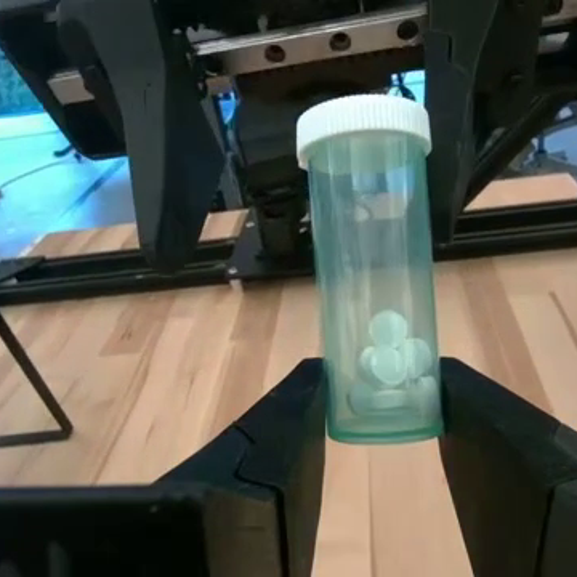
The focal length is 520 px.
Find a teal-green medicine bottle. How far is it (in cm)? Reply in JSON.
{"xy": [372, 273], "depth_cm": 10.1}
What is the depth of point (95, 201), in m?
2.94
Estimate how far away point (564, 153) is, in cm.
240.0
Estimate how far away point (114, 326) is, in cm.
54.6
